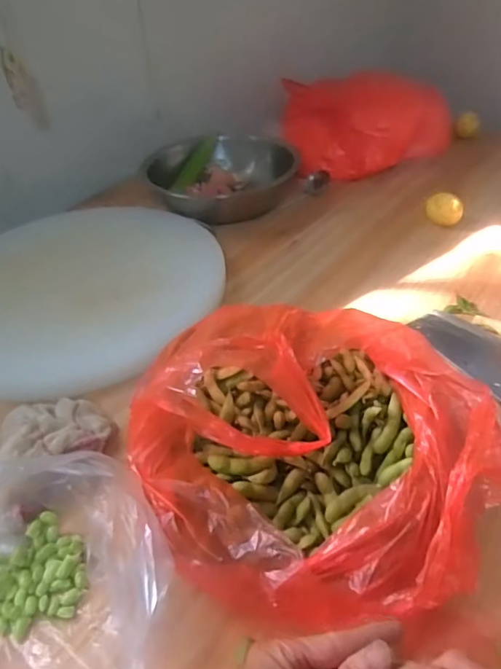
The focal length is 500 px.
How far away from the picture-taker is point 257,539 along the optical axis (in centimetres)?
37.2

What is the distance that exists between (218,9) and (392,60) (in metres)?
0.425

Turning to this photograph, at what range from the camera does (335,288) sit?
699mm

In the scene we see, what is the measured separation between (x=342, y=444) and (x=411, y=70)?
3.515 ft

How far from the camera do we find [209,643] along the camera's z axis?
378mm

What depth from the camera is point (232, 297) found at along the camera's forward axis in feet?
2.281

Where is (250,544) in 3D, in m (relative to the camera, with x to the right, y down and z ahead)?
(0.000, 0.154, 0.371)

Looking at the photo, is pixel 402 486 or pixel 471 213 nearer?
pixel 402 486

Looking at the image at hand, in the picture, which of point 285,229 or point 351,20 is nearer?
point 285,229

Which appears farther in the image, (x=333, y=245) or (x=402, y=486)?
(x=333, y=245)

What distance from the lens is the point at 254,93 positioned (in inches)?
44.62

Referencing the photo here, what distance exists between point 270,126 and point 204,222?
1.506 ft

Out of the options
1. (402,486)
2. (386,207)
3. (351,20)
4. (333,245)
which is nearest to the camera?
(402,486)

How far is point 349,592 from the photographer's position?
358mm

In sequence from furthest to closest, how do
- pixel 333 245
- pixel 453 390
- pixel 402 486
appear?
1. pixel 333 245
2. pixel 453 390
3. pixel 402 486

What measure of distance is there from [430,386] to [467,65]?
1.024 m

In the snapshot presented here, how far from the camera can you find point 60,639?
38.5 centimetres

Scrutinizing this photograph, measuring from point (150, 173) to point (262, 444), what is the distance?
2.183ft

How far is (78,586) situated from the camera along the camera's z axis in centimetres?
40.8

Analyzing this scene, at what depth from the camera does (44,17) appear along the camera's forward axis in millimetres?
815

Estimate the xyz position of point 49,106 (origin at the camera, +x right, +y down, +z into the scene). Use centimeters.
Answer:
(-35.0, -39.6, 87.7)

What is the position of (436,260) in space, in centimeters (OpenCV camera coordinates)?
(26.8, -10.7, 72.7)

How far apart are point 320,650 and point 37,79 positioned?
2.970 ft
